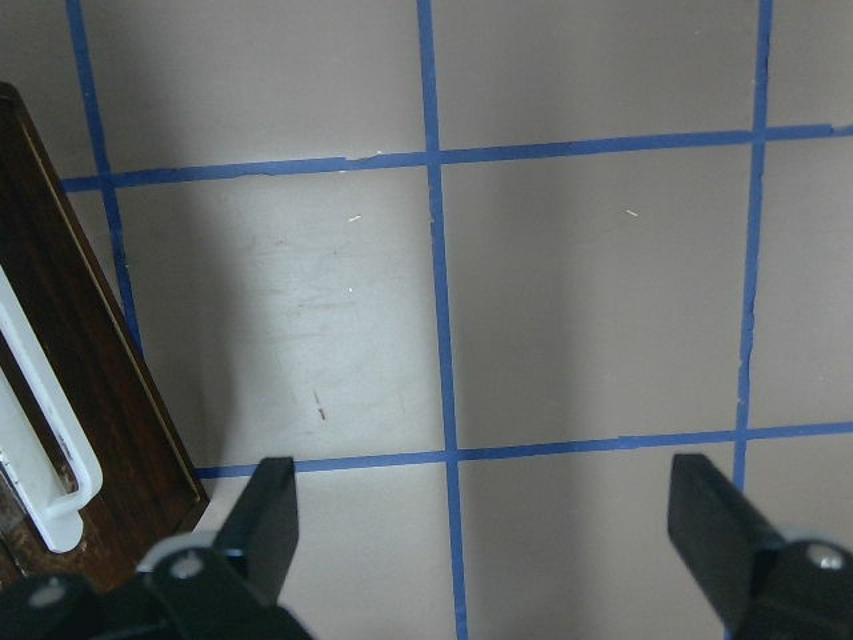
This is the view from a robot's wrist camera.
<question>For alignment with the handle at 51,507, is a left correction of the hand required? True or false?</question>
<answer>true</answer>
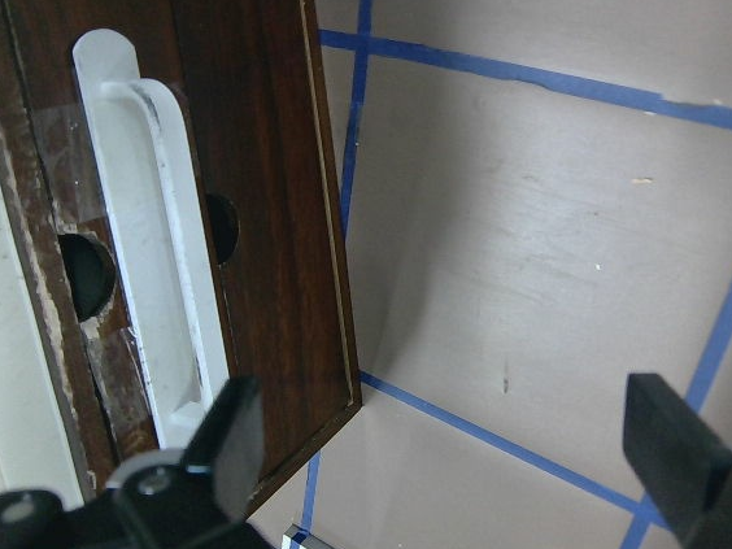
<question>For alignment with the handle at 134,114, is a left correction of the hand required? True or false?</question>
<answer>true</answer>
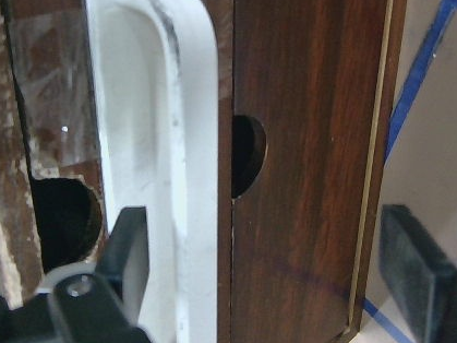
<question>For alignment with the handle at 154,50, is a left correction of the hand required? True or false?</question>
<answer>true</answer>
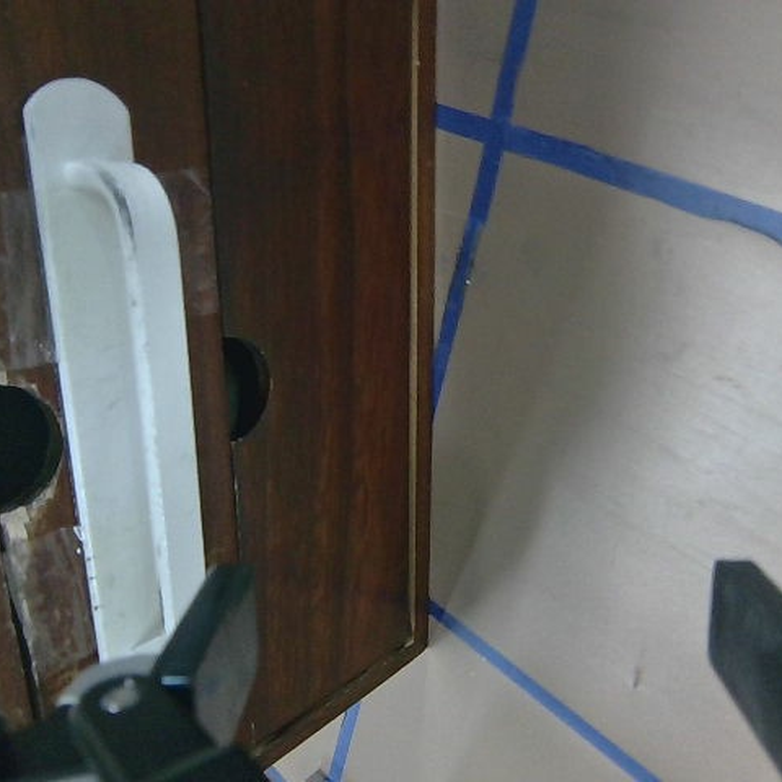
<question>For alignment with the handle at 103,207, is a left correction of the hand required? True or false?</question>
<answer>true</answer>
